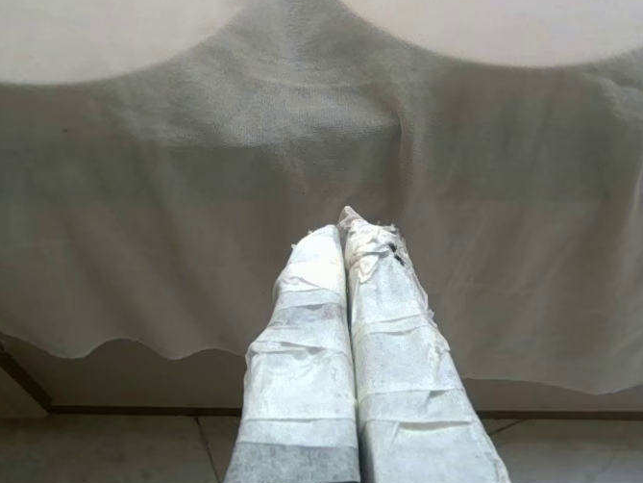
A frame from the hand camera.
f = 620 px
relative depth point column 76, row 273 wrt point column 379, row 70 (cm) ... 8
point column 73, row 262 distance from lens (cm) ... 40
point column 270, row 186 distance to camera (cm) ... 34
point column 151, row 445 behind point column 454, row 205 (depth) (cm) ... 31
